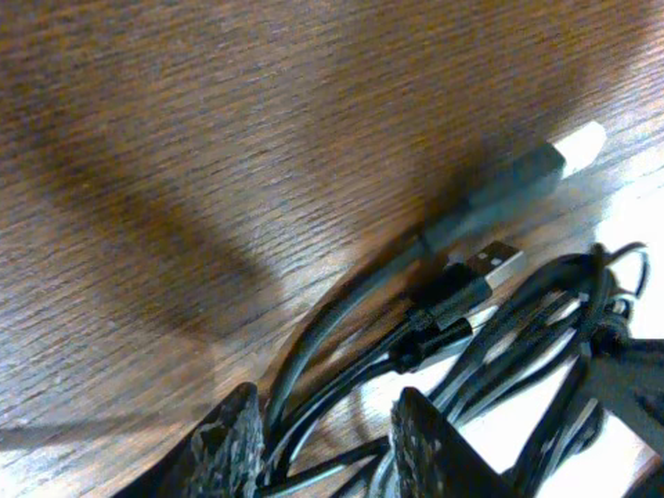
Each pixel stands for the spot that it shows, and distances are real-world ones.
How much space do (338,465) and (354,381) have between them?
2.8 cm

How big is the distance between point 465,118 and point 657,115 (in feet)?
0.29

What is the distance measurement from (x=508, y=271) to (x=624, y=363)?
0.05 meters

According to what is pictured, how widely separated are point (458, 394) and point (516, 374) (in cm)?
2.2

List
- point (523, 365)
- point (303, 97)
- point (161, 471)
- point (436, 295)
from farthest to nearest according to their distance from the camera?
point (523, 365), point (436, 295), point (303, 97), point (161, 471)

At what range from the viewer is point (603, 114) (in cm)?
13.0

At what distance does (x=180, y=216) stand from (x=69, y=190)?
18 mm

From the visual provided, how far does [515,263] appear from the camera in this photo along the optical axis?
5.01 inches

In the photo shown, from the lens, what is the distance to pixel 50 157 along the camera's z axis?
6.7 cm

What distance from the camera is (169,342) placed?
9.0cm

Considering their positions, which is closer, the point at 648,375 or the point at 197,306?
the point at 197,306

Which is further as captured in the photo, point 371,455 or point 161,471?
point 371,455

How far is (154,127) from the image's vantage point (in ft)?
0.24

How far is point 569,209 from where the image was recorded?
142 millimetres

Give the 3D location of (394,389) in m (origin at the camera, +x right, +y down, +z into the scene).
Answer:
(0.019, 0.042, 0.135)

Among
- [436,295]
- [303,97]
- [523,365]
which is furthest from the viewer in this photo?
[523,365]

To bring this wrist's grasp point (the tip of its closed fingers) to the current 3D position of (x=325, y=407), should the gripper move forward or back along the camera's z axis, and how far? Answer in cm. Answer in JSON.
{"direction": "forward", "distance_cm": 2.4}

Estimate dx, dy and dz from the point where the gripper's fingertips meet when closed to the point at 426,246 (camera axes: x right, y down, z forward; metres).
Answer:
(0.024, -0.034, 0.020)

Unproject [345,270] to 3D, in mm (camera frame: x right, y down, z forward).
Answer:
(3, 5, 105)

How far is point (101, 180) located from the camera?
72 millimetres

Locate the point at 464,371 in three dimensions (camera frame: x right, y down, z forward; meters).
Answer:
(0.039, 0.036, 0.131)

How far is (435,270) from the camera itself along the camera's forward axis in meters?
0.12

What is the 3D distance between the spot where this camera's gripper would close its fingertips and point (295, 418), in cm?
2.5

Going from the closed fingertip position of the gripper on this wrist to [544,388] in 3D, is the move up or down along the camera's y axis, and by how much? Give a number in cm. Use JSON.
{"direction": "down", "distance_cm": 2.4}

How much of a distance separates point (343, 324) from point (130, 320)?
50 mm

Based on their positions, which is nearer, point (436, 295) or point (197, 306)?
point (197, 306)

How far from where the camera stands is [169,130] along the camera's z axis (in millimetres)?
74
